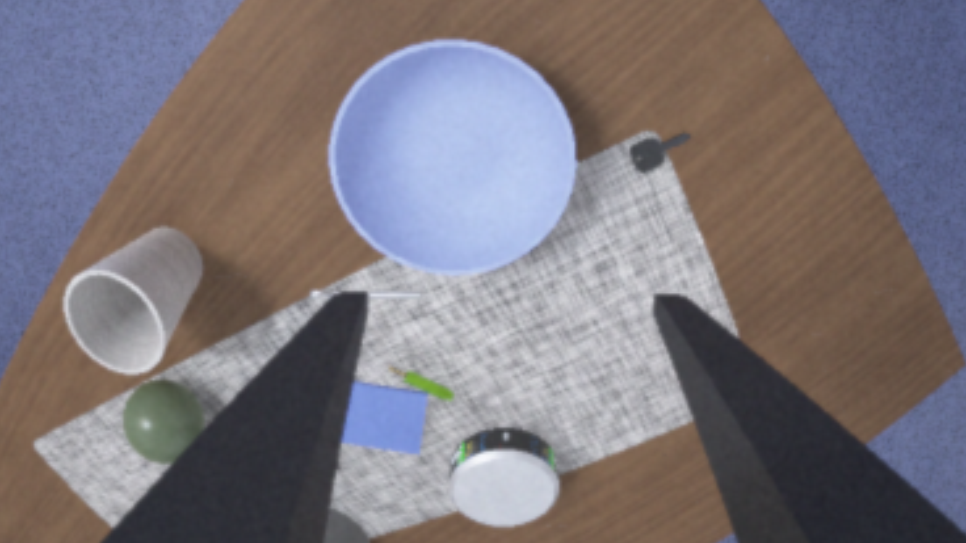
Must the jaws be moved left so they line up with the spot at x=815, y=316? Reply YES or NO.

NO

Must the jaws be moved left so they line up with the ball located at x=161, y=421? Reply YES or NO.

YES

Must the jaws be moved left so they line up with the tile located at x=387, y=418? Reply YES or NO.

YES

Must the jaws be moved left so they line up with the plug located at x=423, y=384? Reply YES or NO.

YES

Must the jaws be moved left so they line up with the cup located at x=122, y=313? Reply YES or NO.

YES

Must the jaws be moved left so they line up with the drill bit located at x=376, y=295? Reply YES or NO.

YES

